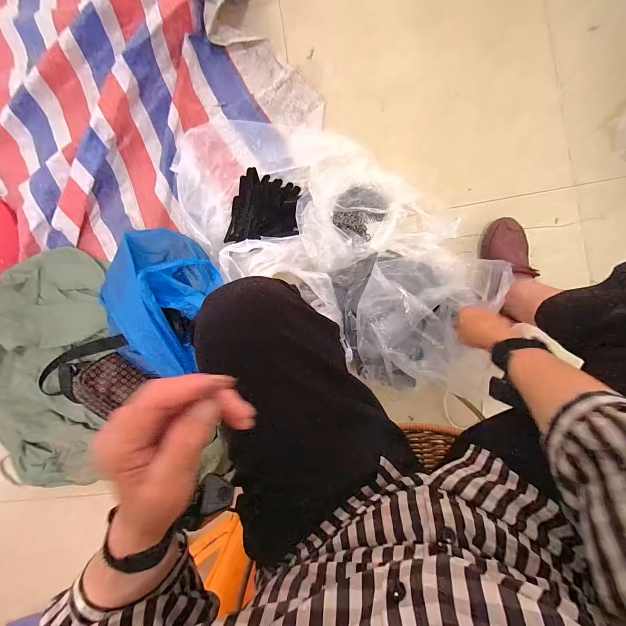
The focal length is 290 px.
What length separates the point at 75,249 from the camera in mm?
815

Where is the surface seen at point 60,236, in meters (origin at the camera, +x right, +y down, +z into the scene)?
(-0.705, -0.213, 0.801)

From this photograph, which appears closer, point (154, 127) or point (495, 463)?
point (495, 463)

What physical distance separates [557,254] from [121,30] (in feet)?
4.088

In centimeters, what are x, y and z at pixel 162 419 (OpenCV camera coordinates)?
(-8.7, 6.2, 16.7)

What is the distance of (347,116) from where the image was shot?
2.436 feet

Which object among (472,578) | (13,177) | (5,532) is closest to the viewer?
(472,578)

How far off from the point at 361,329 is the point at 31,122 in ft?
3.569

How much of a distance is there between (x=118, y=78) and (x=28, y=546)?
2.153 metres

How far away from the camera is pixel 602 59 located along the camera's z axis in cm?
65.3

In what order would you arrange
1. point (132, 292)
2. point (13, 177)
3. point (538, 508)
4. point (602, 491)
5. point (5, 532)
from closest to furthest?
point (602, 491) → point (538, 508) → point (132, 292) → point (13, 177) → point (5, 532)

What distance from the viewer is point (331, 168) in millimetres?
698

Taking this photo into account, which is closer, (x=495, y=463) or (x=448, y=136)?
(x=495, y=463)

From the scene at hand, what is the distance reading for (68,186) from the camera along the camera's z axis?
747 mm

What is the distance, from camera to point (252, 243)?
0.666m

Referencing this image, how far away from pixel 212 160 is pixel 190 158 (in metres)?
0.051

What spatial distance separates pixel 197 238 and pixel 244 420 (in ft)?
1.936

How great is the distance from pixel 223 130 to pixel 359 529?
834 mm

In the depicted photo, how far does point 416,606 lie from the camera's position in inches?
6.82

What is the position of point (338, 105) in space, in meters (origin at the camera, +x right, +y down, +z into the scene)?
(0.065, -0.535, 0.742)

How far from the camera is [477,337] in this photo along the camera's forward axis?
414 mm

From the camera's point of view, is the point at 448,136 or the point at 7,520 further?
the point at 7,520

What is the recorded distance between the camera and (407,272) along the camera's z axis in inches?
23.99
